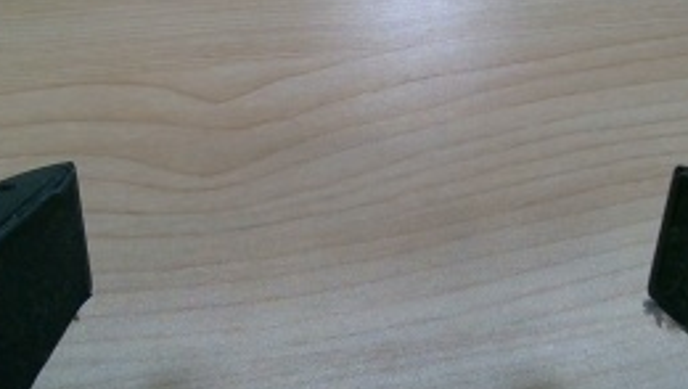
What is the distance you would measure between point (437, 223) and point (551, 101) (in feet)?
0.170

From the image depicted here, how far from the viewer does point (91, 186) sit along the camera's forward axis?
0.447 feet

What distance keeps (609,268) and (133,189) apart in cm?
11.0

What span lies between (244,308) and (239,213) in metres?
0.024

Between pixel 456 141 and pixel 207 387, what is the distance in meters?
0.083

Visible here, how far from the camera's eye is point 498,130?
5.90 inches

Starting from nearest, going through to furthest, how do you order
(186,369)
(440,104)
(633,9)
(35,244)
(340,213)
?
(35,244) → (186,369) → (340,213) → (440,104) → (633,9)

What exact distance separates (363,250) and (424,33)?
0.077 meters

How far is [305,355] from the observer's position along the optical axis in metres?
0.114

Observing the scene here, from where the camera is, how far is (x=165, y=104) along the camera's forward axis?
152mm

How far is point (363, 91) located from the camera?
15.7 centimetres

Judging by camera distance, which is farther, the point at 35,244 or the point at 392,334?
the point at 392,334

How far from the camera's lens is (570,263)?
0.420ft

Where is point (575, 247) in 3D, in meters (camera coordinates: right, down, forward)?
(0.051, 0.012, 0.130)

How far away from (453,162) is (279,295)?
0.179ft

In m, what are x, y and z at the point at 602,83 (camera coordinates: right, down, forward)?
(0.071, -0.031, 0.160)

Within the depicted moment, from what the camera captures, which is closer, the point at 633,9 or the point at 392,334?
the point at 392,334

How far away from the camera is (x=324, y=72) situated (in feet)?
0.526

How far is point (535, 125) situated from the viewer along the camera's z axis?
15.1 cm

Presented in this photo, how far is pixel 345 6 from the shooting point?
17.8cm

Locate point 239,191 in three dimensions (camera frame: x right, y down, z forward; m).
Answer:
(-0.025, -0.001, 0.136)

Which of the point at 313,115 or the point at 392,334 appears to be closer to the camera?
the point at 392,334

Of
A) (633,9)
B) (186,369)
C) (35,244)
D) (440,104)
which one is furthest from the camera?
(633,9)
